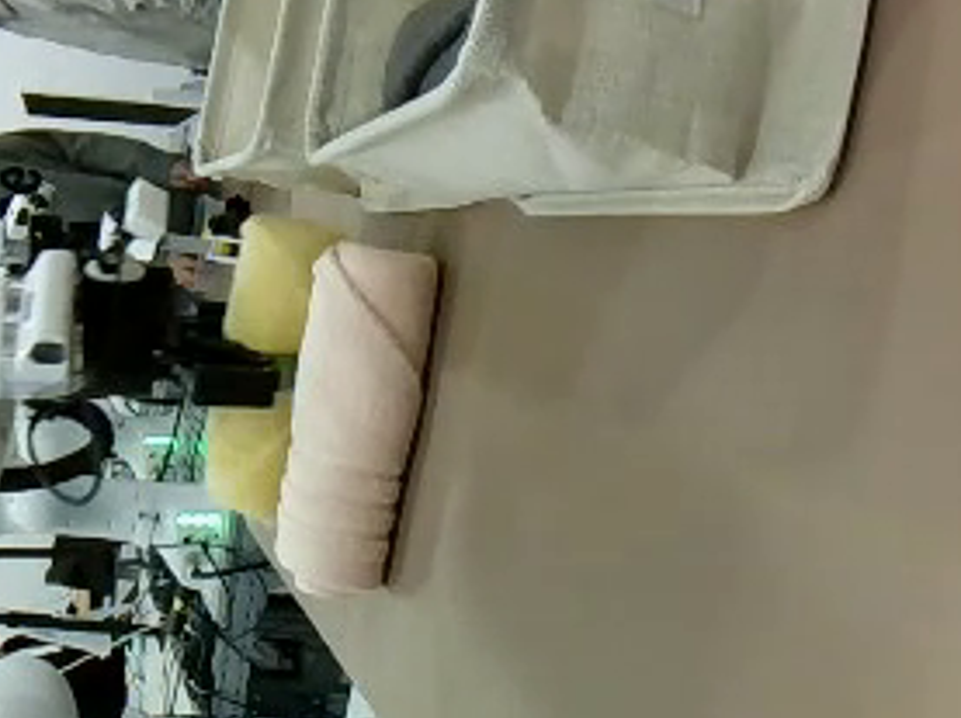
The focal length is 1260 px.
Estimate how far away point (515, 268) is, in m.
0.642
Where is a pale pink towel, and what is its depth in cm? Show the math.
Position in the image: (359, 379)
Opposite edges: (329, 591), (380, 252)
Size in pixels = √((380 - 329)² + (591 - 252)²) = 343 px
True size ≈ 20.9 cm
Depth = focal length · true size / size in pixels = 1260 · 20.9 / 343 = 76.8 cm
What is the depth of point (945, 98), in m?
0.332
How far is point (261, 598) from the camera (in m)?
2.281
